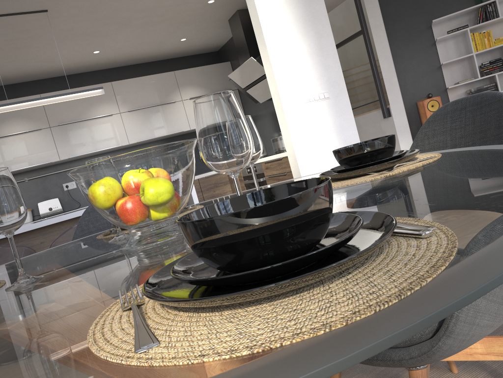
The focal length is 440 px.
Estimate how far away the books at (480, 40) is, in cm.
606.9
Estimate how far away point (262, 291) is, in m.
0.450
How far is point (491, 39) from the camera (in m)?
6.008
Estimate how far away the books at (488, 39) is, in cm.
603.2
